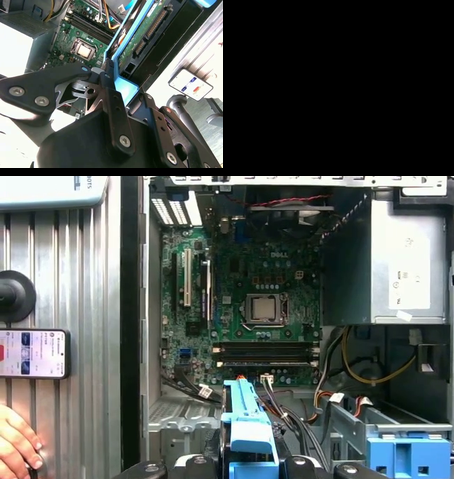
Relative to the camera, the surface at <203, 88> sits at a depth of fifty centimetres.
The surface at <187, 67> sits forty-seven centimetres from the camera.
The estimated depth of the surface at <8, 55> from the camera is twenty-eight centimetres.
